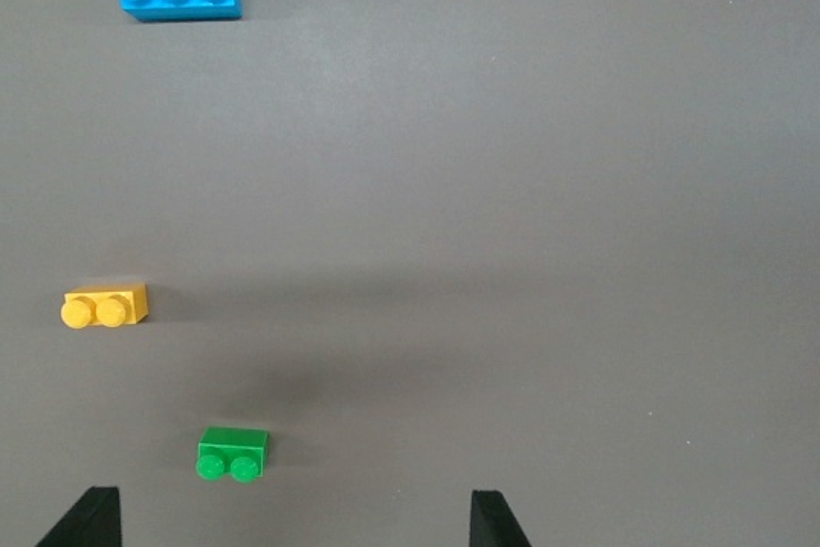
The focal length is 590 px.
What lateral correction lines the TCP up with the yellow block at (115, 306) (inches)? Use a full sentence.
To line the gripper up with the yellow block at (115, 306), it needs to move 7.3 in to the left.
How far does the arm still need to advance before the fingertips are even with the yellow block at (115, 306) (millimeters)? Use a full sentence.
Looking down the gripper's axis, the fingertips are behind the yellow block at (115, 306) by 361 mm.
